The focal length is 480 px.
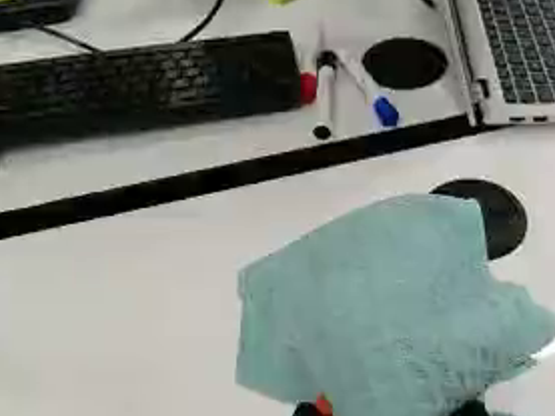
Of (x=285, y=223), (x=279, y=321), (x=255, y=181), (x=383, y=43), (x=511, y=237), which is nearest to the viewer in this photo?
(x=279, y=321)

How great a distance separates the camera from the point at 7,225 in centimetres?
47.4

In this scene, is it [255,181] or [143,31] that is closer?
[255,181]

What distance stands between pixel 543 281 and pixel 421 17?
37.1 cm

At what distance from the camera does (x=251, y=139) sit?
493 mm

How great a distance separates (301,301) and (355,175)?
303 mm

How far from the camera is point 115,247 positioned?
43.6cm

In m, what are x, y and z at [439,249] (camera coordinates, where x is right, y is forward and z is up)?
(0.051, 0.146, -0.012)

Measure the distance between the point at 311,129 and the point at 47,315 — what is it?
27.6cm

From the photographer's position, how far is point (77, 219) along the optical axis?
468 mm

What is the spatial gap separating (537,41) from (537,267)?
27.9 centimetres

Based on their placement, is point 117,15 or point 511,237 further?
point 117,15

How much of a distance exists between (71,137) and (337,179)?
265 millimetres

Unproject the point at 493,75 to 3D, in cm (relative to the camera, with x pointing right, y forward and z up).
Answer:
(21.4, 47.5, 13.3)

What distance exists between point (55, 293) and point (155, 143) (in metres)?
0.171

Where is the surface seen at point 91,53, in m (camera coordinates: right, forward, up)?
(-0.183, 0.584, 0.152)

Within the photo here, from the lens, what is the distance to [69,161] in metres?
0.513

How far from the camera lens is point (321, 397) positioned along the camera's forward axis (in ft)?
0.461

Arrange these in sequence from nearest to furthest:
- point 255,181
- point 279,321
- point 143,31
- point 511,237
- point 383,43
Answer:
point 279,321, point 511,237, point 255,181, point 383,43, point 143,31

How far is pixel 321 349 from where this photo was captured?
142mm

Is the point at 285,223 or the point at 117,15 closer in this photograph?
the point at 285,223

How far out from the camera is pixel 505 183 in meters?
0.405

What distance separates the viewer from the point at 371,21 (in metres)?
0.592
